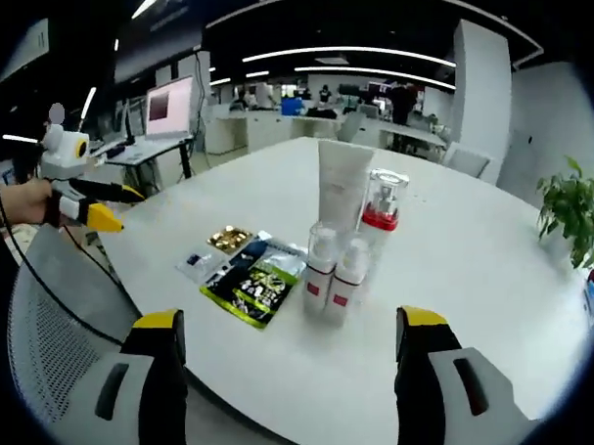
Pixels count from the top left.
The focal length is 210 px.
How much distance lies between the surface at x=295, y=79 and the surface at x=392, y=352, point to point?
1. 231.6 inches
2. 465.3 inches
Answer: 1
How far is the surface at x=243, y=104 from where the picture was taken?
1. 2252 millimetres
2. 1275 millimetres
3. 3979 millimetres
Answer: 3
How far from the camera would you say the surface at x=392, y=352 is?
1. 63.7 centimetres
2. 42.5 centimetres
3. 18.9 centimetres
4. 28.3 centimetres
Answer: 3
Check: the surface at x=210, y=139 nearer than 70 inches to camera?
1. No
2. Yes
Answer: 1
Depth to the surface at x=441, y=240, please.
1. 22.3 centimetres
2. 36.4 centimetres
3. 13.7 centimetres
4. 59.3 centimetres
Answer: 2
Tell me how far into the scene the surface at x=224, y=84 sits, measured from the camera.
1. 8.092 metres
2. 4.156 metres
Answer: 2
